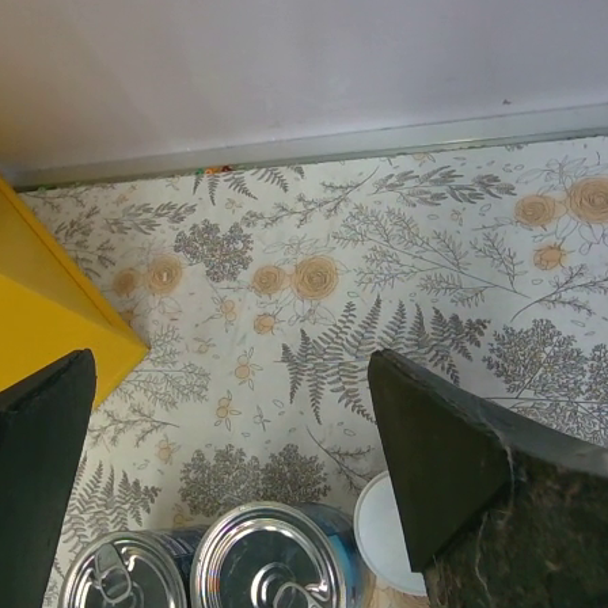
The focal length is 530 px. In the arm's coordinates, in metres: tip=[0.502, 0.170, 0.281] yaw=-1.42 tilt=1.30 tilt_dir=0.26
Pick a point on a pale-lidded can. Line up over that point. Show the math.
Pale-lidded can: pixel (272, 558)
Going straight down, the gripper lands at: (374, 460)
Error right in the image: about -0.043 m
Error up in the image: about -0.059 m
Image right, in the arm's axes = (cos(yaw), sin(yaw)) = (cos(-1.42), sin(-1.42)) = (0.150, -0.989)
Image up, in the arm's axes = (-sin(yaw), cos(yaw)) = (0.989, 0.150)
Move = error right * image right + error up * image up = -0.043 * (0.150, -0.989) + (-0.059) * (0.989, 0.150) = (-0.065, 0.034) m
Goal = tip + move = (0.502, 0.170) + (-0.065, 0.034) = (0.437, 0.204) m
Distance to move = sqrt((-0.065)^2 + 0.034^2) = 0.073 m
Lined up to begin with (within 0.02 m)? 0.073 >= 0.02, so no
